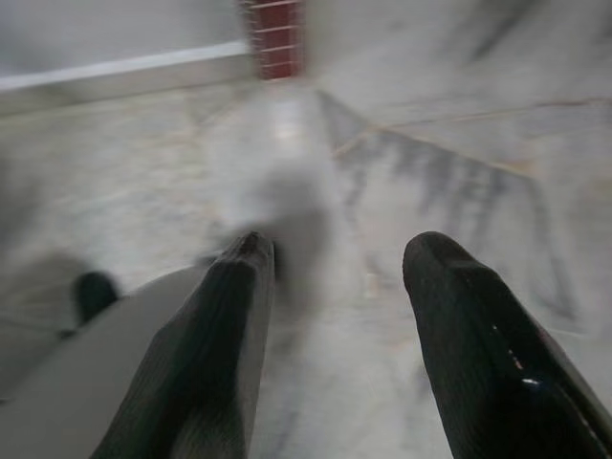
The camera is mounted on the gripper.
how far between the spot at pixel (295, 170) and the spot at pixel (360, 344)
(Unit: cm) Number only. 30.5
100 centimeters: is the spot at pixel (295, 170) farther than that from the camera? nope
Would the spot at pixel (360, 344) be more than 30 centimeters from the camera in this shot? yep
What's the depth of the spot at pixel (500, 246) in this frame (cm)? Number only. 64.6
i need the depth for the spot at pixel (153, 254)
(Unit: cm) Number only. 63.6
